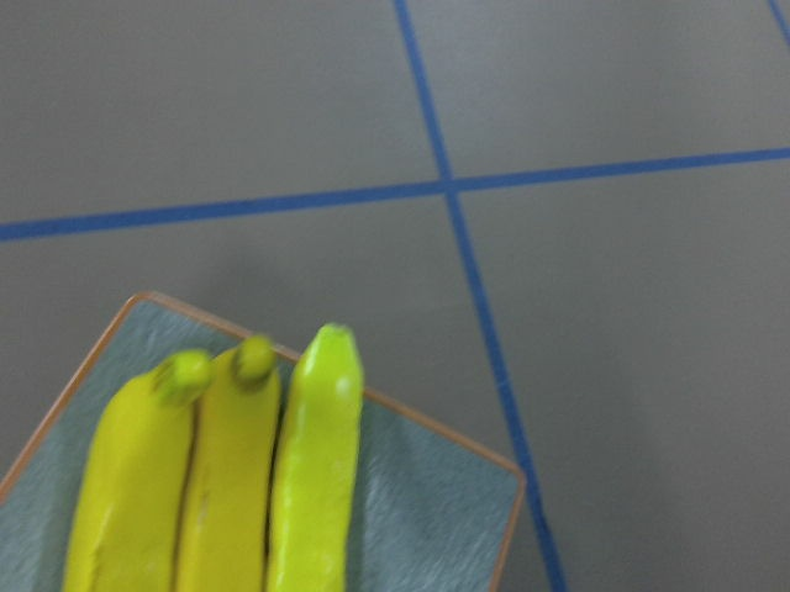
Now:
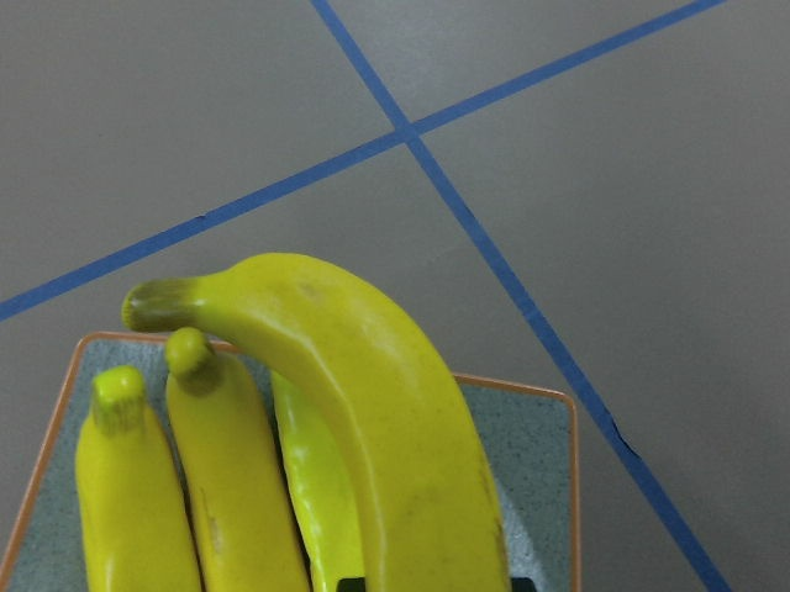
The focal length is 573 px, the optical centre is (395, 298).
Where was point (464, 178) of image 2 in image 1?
[484, 245]
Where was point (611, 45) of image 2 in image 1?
[640, 169]
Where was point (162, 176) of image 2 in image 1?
[221, 151]
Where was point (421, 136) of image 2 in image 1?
[459, 193]
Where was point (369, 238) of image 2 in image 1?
[388, 271]
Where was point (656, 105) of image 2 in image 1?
[658, 236]
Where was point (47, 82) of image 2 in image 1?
[139, 20]
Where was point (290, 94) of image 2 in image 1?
[358, 114]
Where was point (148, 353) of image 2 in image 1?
[186, 326]
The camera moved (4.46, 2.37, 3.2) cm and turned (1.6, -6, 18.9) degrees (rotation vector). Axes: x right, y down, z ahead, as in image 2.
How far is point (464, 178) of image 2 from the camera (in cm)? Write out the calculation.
In image 1: (484, 245)
Lens distortion: small
Without the rotation = (484, 245) rotated by (-1.6, 6, -18.9) degrees = (525, 224)
Shift in x = 525 − 464 = 61 px
Pixels from centre = 525 − 395 = 130 px
Depth = (focal length × move right − pixels from centre × move ahead) / shift = (573 × 4.46 − 130 × 3.2) / 61 = (2555.58 − 416) / 61 = 2139.58 / 61 = 35.1 cm
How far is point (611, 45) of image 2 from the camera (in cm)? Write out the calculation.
In image 1: (640, 169)
Lens distortion: small
Without the rotation = (640, 169) rotated by (-1.6, 6, -18.9) degrees = (655, 95)
Shift in y = 95 − 45 = 50 px
Pixels from centre = 95 − 298 = -203 px
Depth = (focal length × move down − pixels from centre × move ahead) / shift = (573 × 2.37 − (-203) × 3.2) / 50 = (1358.01 − (-649.6)) / 50 = 2007.61 / 50 = 40.2 cm
